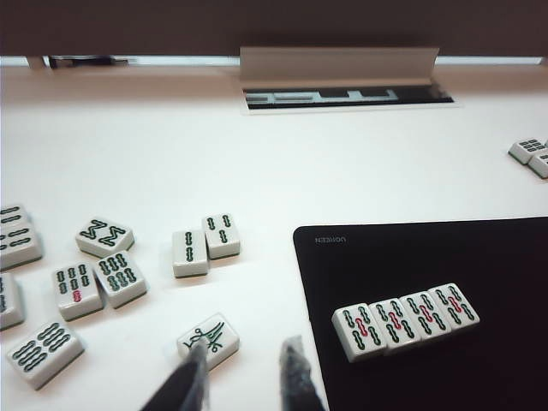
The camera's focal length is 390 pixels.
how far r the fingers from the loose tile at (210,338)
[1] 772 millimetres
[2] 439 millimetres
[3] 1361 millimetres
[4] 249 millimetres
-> 4
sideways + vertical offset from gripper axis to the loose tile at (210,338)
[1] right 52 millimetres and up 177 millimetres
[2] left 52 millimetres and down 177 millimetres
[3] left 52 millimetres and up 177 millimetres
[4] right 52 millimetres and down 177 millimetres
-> 2
